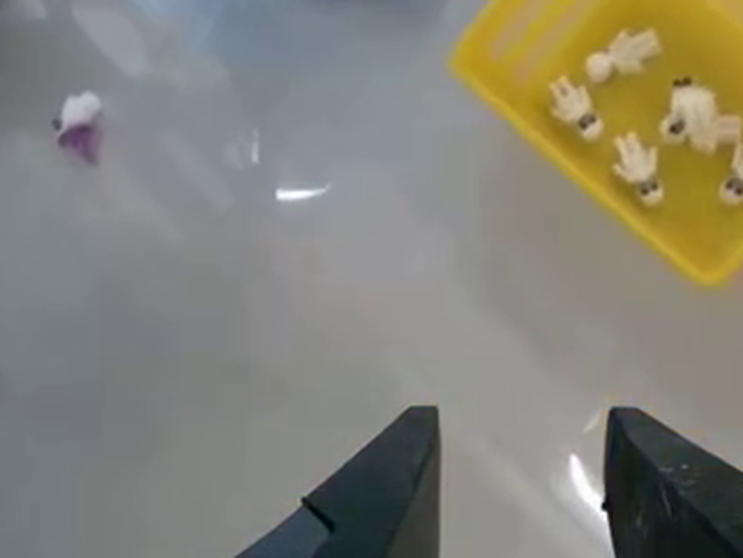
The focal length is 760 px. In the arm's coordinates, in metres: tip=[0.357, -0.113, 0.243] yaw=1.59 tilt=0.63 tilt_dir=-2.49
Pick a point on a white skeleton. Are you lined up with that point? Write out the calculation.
White skeleton: at (573, 109)
Where the gripper would land if it went straight down: (709, 433)
Gap right in the picture ~ -0.053 m
Gap up in the picture ~ 0.148 m
Picture right, in the arm's axes = (cos(yaw), sin(yaw)) = (cos(1.59), sin(1.59)) = (-0.019, 1.000)
Picture up, in the arm's axes = (-sin(yaw), cos(yaw)) = (-1.000, -0.019)
Move = gap right * picture right + gap up * picture up = -0.053 * (-0.019, 1.000) + 0.148 * (-1.000, -0.019) = (-0.147, -0.056) m
New position = tip + move = (0.357, -0.113) + (-0.147, -0.056) = (0.210, -0.169) m
Length of the move = sqrt((-0.147)**2 + (-0.056)**2) = 0.157 m
Lined up (within 0.02 m)? 0.157 >= 0.02, so no
